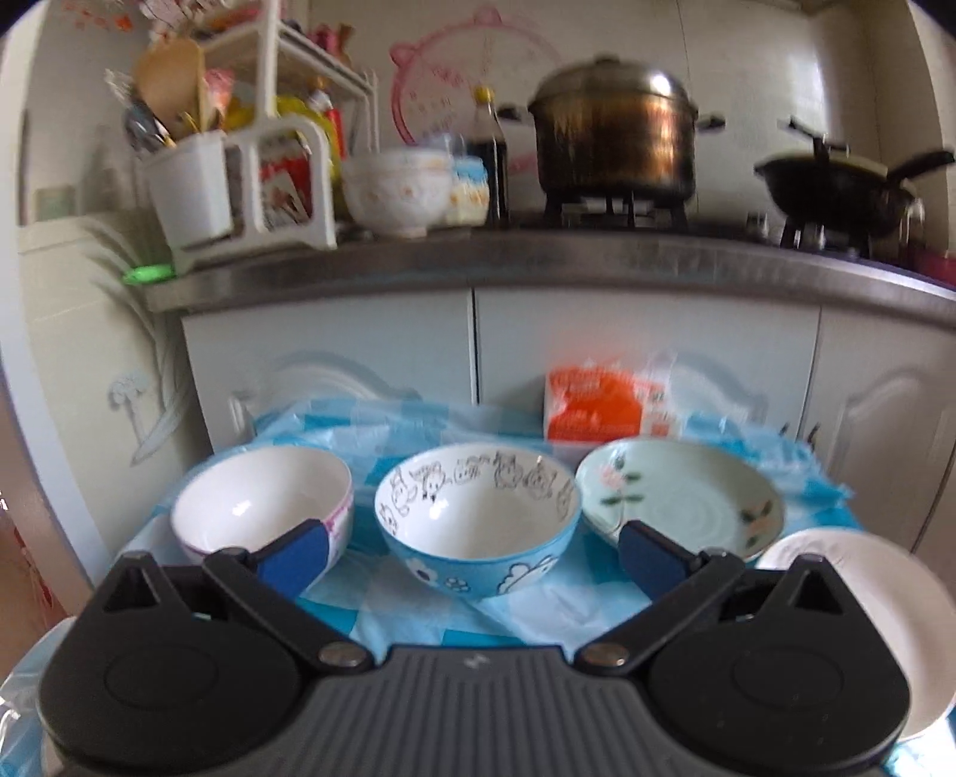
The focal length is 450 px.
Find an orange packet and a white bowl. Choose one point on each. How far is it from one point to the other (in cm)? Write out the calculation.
Orange packet: pixel (604, 407), depth ≈ 38.1 cm
White bowl: pixel (398, 192), depth ≈ 39.8 cm
Gap across the image ≈ 28.7 cm
Depth gap = 39.8 - 38.1 = 1.7 cm
Straight-line distance = √(gap across the image² + depth gap²) = √(28.7² + 1.7²) = 28.8 cm
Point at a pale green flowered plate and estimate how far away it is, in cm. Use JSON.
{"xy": [682, 499], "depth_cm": 33.0}
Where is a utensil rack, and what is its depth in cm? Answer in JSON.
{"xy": [239, 180], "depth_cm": 41.3}
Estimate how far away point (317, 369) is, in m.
0.492
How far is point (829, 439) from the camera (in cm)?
44.6
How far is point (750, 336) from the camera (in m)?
0.414
